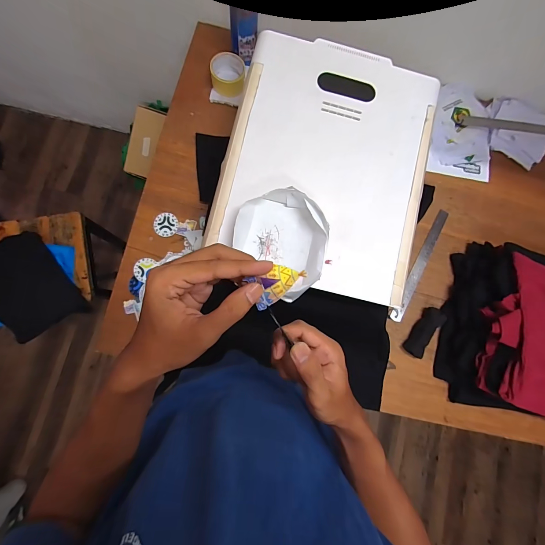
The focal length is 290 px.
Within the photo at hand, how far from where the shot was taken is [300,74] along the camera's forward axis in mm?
584

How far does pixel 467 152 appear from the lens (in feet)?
2.535

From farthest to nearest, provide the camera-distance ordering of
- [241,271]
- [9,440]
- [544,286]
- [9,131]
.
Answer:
[9,131] > [9,440] > [544,286] > [241,271]

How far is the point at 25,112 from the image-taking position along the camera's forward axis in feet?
4.995

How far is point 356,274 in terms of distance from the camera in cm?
54.6

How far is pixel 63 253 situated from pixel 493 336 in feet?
3.818

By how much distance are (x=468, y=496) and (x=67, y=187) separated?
2.621m

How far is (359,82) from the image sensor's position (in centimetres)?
59.3

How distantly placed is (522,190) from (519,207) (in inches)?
2.05

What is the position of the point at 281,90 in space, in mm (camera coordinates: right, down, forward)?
(18, -370, 577)

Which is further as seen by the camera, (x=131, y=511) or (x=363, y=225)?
(x=363, y=225)

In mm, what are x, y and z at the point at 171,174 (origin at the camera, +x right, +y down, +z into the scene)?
(-250, -241, 705)

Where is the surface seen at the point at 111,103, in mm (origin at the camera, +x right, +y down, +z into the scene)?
(-860, -902, 1518)

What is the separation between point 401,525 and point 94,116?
2.059 metres

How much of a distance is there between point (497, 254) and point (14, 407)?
6.515 ft

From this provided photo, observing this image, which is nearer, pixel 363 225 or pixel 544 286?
pixel 363 225

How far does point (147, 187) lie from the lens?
0.690 meters

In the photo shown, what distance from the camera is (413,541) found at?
0.329m

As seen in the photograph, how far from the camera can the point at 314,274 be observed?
49.8 centimetres

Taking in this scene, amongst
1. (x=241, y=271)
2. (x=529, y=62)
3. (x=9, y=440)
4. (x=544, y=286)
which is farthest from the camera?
(x=9, y=440)

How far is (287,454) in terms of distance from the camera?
1.104ft

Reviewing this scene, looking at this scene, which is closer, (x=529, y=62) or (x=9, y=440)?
(x=529, y=62)

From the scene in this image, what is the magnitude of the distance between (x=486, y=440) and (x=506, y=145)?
1.475m
